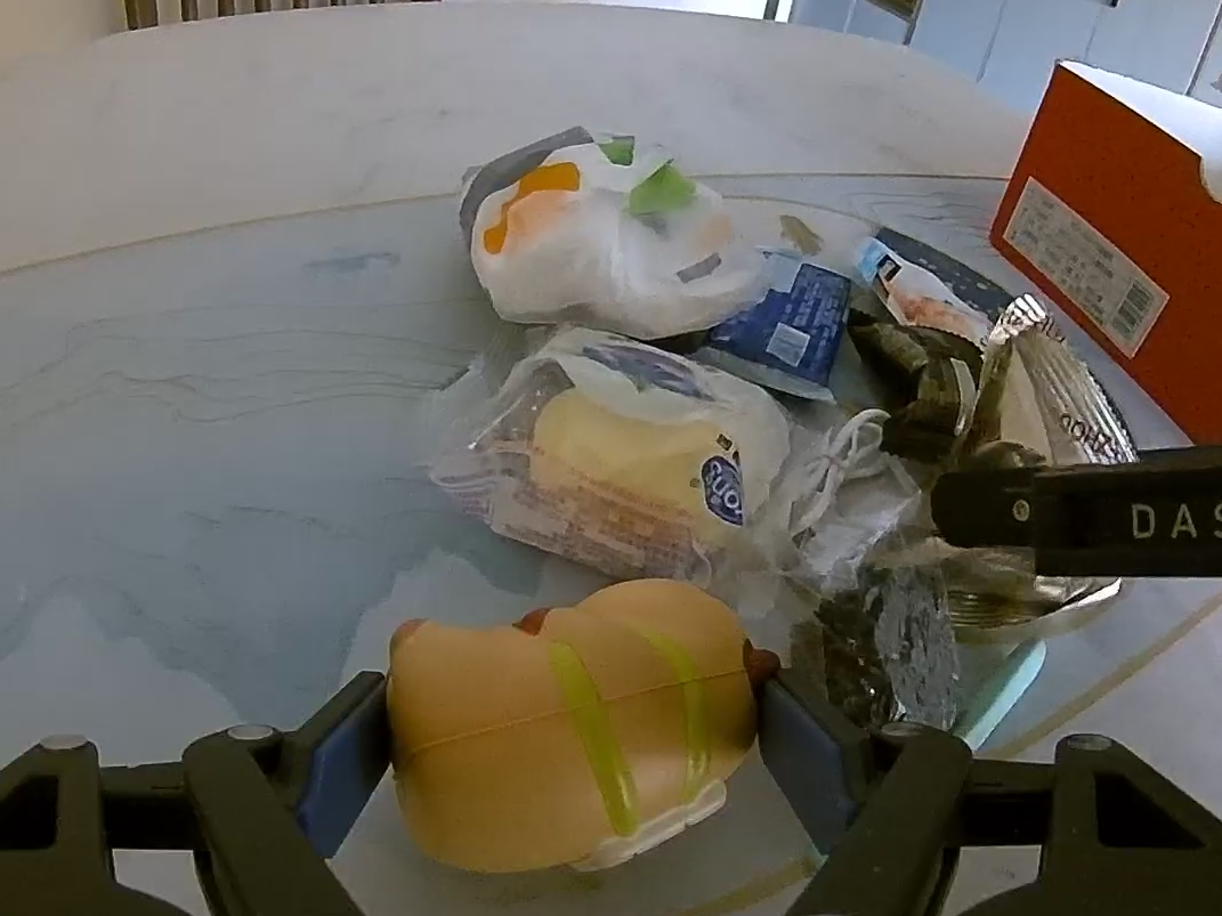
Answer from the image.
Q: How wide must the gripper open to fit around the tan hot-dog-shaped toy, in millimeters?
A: 59
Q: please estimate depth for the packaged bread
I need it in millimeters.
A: 196
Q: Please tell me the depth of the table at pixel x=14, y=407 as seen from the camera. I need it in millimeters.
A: 231
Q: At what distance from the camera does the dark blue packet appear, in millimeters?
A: 287
